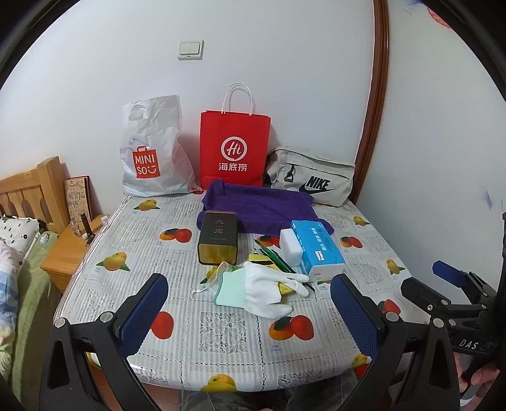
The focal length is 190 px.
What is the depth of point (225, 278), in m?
0.349
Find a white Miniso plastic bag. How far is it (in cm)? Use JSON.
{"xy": [155, 152], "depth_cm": 48.9}
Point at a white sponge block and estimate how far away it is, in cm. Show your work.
Pixel: (291, 247)
Edges: (283, 229), (297, 267)
Size in the image = √((297 - 283)² + (267 - 229)²) = 40 px
Physical size ≈ 9.4 cm
Distance = focal length × physical size / size in the image = 190 × 9.4 / 40 = 44.6 cm
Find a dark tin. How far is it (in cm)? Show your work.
Pixel: (218, 237)
Edges: (199, 239), (237, 239)
Size in the image = 237 - 199 = 38 px
Physical size ≈ 7.8 cm
Distance = focal length × physical size / size in the image = 190 × 7.8 / 38 = 39.0 cm
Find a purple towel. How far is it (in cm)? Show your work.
Pixel: (262, 205)
Edges: (202, 204), (316, 215)
Size in the image = √((316 - 202)² + (215 - 204)²) = 115 px
Physical size ≈ 34.4 cm
Distance = focal length × physical size / size in the image = 190 × 34.4 / 115 = 56.8 cm
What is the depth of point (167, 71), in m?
0.508
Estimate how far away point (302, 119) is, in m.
0.697
